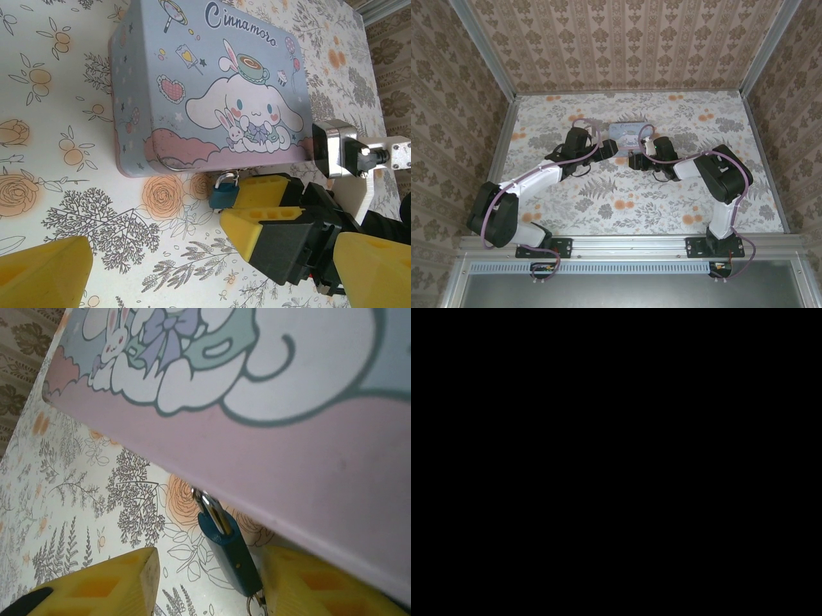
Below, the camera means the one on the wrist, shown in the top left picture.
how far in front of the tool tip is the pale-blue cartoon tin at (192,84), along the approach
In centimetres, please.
Around 9.5 cm to go.
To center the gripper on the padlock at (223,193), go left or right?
Right for the padlock at (223,193).
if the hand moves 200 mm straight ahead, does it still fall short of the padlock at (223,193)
Nope
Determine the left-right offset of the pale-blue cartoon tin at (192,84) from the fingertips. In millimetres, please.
Around 12 mm to the left.
